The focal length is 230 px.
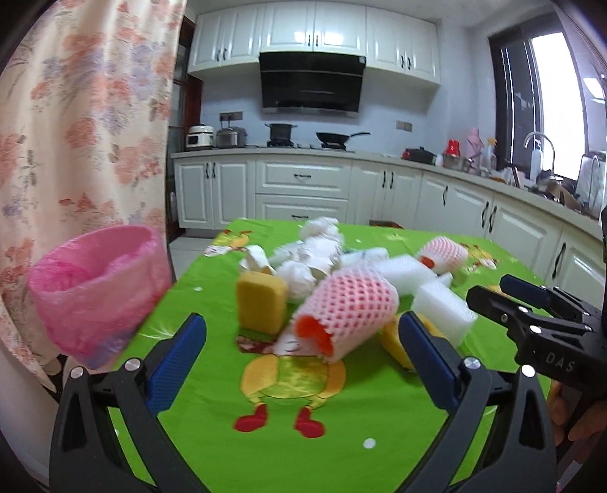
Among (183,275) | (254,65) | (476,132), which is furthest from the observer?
(254,65)

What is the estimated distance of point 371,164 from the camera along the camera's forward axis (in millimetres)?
1644

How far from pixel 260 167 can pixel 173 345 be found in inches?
70.45

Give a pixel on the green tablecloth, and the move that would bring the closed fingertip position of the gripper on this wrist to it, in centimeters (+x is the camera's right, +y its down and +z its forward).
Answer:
[379, 417], offset (6.7, 11.0, 2.5)

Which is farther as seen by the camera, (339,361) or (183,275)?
(183,275)

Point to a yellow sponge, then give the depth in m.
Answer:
(262,303), 0.231 m

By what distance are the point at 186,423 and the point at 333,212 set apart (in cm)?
176.7

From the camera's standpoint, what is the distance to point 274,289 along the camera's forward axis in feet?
0.738

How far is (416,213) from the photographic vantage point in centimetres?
174.5

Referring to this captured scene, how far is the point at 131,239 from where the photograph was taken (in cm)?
33.8

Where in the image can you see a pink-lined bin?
(99, 281)

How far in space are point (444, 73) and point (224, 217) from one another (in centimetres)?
240.8

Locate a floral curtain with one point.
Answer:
(76, 133)

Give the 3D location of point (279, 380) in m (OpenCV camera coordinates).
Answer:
(-0.021, 0.122, 0.193)

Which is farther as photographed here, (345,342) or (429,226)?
(429,226)

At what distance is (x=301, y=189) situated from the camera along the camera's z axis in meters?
1.764

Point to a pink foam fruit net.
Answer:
(349, 303)

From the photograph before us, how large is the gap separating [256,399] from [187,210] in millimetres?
2045

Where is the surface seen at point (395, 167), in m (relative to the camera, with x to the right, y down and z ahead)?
(0.719, -0.638, 1.628)

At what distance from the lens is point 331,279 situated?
0.786 ft

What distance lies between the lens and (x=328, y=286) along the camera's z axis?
23.0cm

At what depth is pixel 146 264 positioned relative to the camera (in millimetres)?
244
